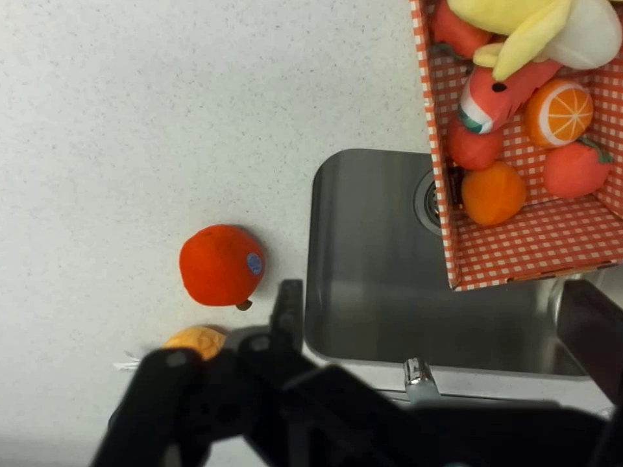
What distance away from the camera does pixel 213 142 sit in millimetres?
471

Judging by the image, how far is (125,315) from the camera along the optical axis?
0.574m

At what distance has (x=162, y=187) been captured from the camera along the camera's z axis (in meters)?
0.496

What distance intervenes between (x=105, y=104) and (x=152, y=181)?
0.084 m

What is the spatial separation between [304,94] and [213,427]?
373 millimetres

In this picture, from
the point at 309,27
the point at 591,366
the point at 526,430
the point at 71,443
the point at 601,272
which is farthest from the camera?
the point at 71,443

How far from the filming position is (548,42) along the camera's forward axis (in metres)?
0.300

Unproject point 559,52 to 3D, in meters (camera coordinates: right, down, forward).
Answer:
(0.169, -0.124, 0.318)

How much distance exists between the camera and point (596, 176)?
38.4 centimetres

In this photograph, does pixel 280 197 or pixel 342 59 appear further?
pixel 280 197

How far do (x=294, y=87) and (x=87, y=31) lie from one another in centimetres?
18.7

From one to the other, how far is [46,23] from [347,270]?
364 mm

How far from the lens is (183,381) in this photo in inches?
4.03

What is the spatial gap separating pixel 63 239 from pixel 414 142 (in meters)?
0.387

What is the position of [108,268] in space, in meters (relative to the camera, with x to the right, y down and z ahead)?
(-0.226, 0.040, 0.545)

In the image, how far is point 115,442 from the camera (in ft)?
0.284

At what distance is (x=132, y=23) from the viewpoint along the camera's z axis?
0.426 metres

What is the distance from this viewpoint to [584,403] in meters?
0.570

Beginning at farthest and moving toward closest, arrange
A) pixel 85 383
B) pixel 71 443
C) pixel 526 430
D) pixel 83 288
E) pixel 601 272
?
pixel 71 443
pixel 85 383
pixel 83 288
pixel 601 272
pixel 526 430

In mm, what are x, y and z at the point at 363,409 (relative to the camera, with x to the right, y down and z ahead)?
(9, 32, 86)

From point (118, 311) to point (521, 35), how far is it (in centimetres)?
50.2

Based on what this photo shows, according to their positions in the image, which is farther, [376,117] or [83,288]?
[83,288]

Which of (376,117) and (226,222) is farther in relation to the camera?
(226,222)
